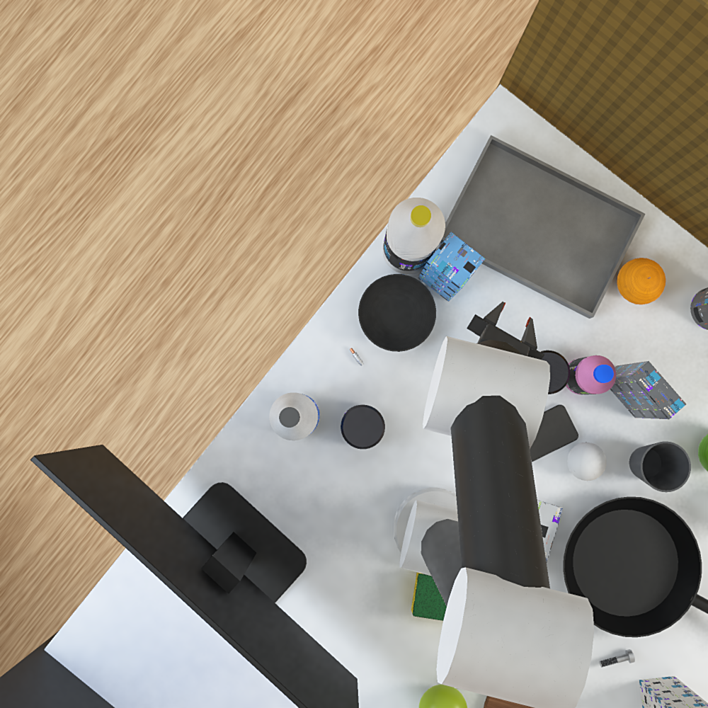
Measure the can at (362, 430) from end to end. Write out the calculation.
True size ≈ 7.3 cm
Edges: (362, 405), (362, 449)
Size in pixels = 449 - 405 = 44 px
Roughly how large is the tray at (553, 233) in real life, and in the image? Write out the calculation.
True size ≈ 30.8 cm
Edges: (464, 188), (618, 266)
Size in pixels = √((618 - 464)² + (266 - 188)²) = 173 px
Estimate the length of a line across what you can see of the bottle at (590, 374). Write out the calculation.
True size ≈ 6.2 cm
Edges: (590, 356), (590, 394)
Size in pixels = 394 - 356 = 38 px
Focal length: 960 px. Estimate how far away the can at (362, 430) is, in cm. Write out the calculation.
Distance from the camera = focal length × true size / size in pixels = 960 × 7.3 / 44 = 159.3 cm
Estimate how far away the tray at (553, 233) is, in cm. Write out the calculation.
Distance from the camera = focal length × true size / size in pixels = 960 × 30.8 / 173 = 170.9 cm
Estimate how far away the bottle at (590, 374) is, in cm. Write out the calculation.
Distance from the camera = focal length × true size / size in pixels = 960 × 6.2 / 38 = 156.6 cm
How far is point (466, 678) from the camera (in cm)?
84.9
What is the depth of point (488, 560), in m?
0.908
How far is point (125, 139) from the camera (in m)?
2.603
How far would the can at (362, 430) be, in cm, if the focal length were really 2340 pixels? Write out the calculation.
Distance from the camera = focal length × true size / size in pixels = 2340 × 7.3 / 44 = 388.2 cm
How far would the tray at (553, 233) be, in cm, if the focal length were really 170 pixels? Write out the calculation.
Distance from the camera = focal length × true size / size in pixels = 170 × 30.8 / 173 = 30.3 cm
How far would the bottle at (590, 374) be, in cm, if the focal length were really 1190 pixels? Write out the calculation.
Distance from the camera = focal length × true size / size in pixels = 1190 × 6.2 / 38 = 194.2 cm
